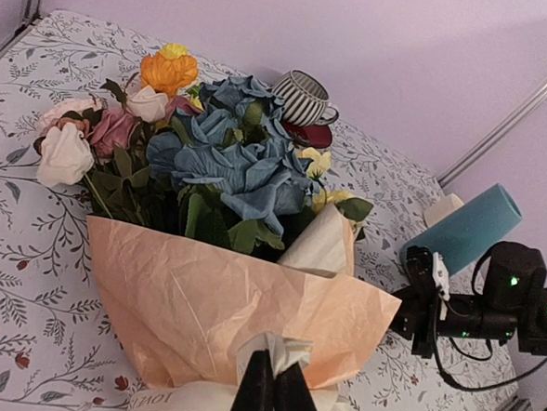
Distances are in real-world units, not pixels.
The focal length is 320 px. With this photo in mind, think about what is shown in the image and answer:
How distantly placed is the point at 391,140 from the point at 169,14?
2.074ft

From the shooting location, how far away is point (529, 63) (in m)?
0.609

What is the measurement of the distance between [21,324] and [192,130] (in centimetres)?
20.7

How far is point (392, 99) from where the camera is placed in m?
0.699

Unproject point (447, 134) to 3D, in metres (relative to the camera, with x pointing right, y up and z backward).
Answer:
(0.504, 0.205, -0.809)

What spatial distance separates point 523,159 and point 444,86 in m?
0.359

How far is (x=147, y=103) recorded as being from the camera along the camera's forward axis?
280 mm

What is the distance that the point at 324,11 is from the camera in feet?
1.694

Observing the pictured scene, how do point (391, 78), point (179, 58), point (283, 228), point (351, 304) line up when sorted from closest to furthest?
1. point (351, 304)
2. point (283, 228)
3. point (179, 58)
4. point (391, 78)

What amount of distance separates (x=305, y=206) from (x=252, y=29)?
432 mm

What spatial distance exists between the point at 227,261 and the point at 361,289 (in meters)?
0.103

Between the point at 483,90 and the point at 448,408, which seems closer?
the point at 448,408

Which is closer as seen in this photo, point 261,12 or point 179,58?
point 179,58

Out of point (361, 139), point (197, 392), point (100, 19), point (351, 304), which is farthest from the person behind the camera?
point (361, 139)

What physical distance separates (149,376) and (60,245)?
0.142 meters

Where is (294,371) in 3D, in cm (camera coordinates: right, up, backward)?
(0.6, -4.5, -7.8)

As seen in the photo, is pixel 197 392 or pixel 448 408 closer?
pixel 197 392

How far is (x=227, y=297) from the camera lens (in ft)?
0.609

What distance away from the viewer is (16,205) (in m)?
0.226

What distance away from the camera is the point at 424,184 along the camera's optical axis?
83.6 cm

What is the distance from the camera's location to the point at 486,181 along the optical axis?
83.7 cm

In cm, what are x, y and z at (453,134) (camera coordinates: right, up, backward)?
(53.0, 20.8, -81.3)

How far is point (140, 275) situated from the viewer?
19.1 centimetres
